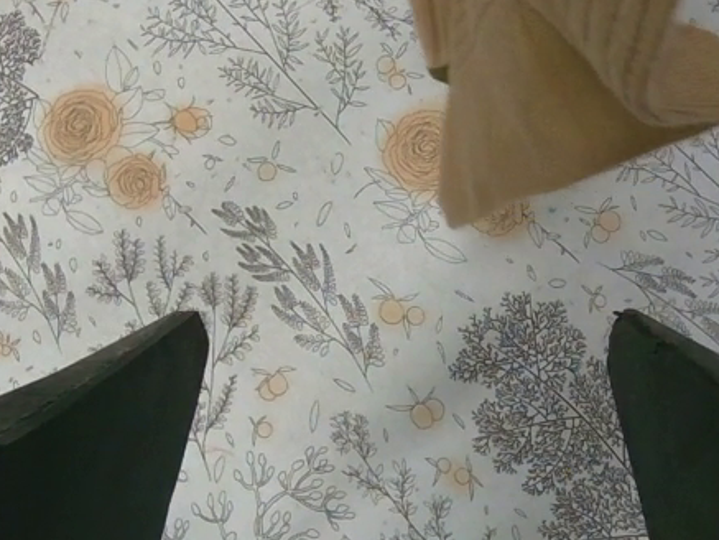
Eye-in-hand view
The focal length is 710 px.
Query: Check whether the distance from the camera to pixel column 264, row 20 exceeds 0.18 metres. Answer yes or no.
Result: yes
Query: Quick one: depth of pixel column 675, row 290, in m? Leave out the unit.
Result: 0.307
Query: Check the photo: how much farther is pixel column 395, row 353 than pixel column 630, row 381, in m? Leave out the unit.
Result: 0.186
Query: Pixel column 395, row 353 and pixel column 407, row 501: distance, in m? Leave out the unit.
Result: 0.063
Query: What's the distance from my viewpoint to pixel column 400, row 410, in m? Leave out the unit.
Result: 0.315
Query: From the camera, how far is pixel column 407, row 501, in m? Leave out the unit.
Result: 0.308
